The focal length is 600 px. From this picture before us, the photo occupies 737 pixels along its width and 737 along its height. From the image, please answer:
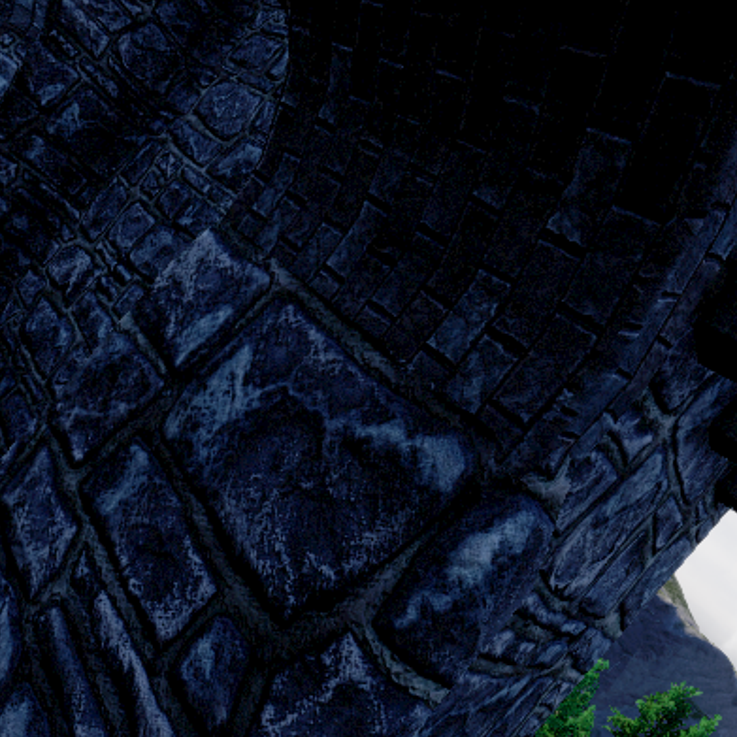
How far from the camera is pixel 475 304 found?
2012 mm

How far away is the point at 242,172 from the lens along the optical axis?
6.34m

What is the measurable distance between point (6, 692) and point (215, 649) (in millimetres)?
1059

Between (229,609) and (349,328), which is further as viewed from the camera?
(349,328)

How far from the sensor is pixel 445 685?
1.82 metres

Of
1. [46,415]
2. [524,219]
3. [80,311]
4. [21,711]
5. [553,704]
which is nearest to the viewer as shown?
[524,219]

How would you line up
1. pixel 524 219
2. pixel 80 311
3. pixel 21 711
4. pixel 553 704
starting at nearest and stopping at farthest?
pixel 524 219
pixel 21 711
pixel 553 704
pixel 80 311

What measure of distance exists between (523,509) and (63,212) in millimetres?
8024

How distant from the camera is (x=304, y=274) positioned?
2576 mm

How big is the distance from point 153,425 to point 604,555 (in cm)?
220

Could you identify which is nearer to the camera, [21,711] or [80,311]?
[21,711]

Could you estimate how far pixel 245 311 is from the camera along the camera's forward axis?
2665 millimetres

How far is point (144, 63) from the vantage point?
7.98 meters

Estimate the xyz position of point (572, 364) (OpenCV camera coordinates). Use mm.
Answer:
(596, -9, 1740)

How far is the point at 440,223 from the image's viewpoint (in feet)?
7.13

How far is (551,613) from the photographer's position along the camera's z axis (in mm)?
2845

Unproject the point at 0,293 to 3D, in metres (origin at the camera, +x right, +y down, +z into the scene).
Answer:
(-4.69, -0.95, 7.97)

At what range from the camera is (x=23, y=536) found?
2.75 m

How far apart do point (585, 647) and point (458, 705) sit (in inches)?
53.9

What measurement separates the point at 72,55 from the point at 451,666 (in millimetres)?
8290

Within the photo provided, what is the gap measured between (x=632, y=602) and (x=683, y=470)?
1371mm

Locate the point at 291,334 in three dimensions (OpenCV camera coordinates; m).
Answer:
(-0.31, -0.13, 2.46)

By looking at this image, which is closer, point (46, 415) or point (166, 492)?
point (166, 492)
